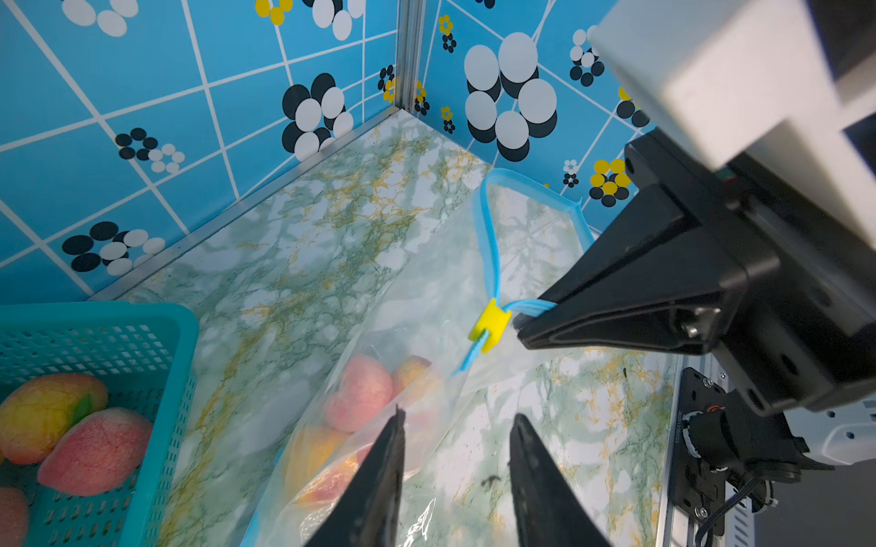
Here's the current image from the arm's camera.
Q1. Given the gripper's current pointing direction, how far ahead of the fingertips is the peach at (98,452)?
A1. Looks like 0.103 m.

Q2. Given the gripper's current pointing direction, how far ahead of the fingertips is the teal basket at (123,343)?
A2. Looks like 0.177 m.

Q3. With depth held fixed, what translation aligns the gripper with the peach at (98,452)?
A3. About 0.306 m to the left and 0.173 m down.

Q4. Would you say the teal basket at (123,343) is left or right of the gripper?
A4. Going by the photo, left.

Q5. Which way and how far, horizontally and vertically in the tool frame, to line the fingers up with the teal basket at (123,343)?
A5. To line the gripper up with the teal basket at (123,343) in its own frame, it should move 0.332 m to the left and 0.123 m down.

